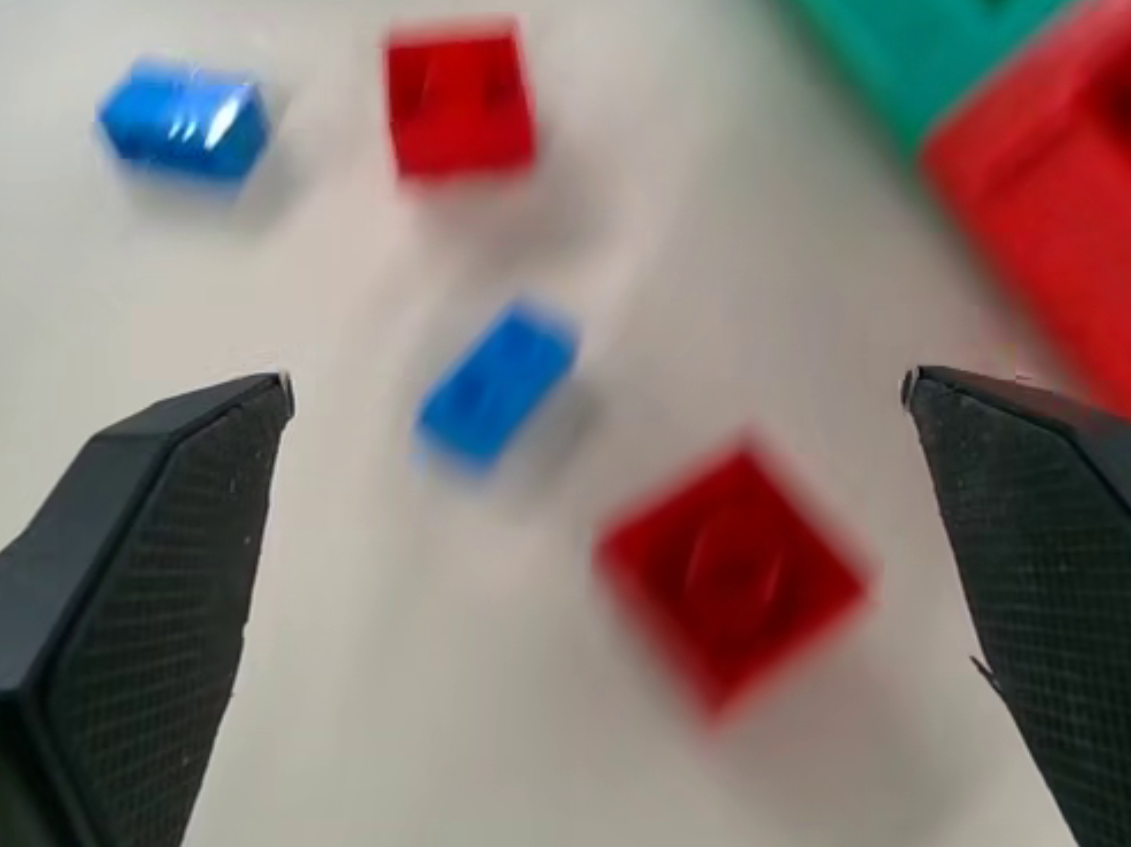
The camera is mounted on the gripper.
If the robot clears objects from left to right in the image, which does it pick first, the red block seen at (724, 571) or the small blue block seen at (498, 383)?
The small blue block.
If the red block seen at (724, 571) were moved halfway toward the small blue block seen at (498, 383), would it then be left of the small blue block seen at (498, 383) in the camera's view?
No.
